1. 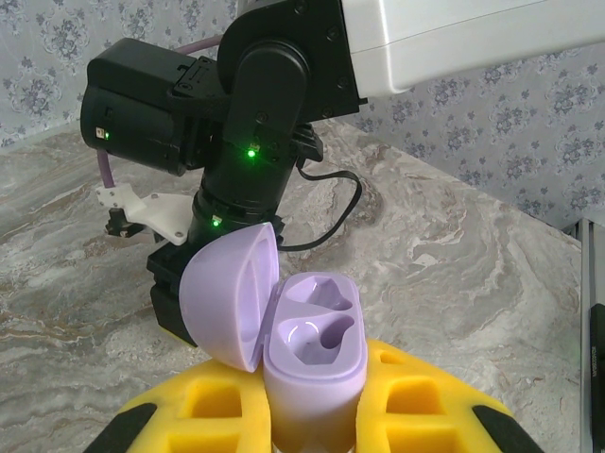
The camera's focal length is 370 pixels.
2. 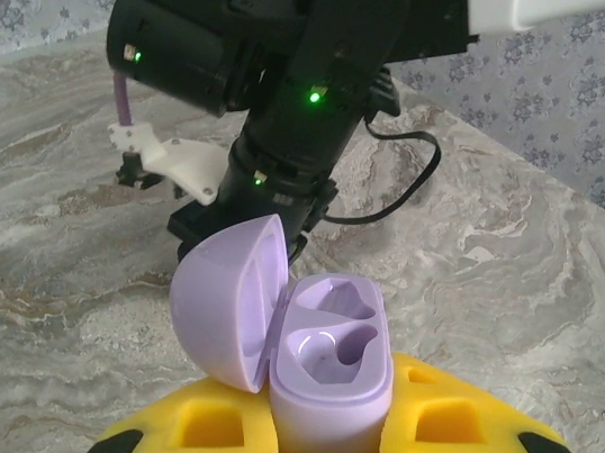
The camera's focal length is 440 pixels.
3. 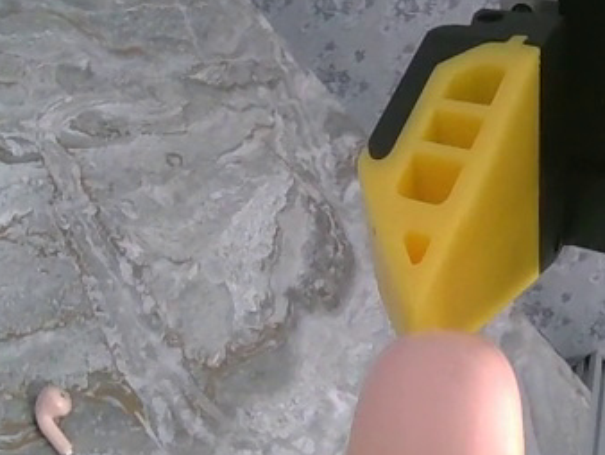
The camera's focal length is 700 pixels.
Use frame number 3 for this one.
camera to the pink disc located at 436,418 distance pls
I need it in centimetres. approximately 7 cm
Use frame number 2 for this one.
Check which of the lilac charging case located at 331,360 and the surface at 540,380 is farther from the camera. the surface at 540,380
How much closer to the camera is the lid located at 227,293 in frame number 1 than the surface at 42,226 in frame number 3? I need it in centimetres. 34 cm
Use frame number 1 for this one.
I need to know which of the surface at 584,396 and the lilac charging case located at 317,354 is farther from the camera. the surface at 584,396
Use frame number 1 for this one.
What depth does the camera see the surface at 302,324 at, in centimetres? approximately 8 cm
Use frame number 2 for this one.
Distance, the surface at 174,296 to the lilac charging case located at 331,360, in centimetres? approximately 3 cm
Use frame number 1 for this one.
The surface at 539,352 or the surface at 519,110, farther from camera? the surface at 519,110
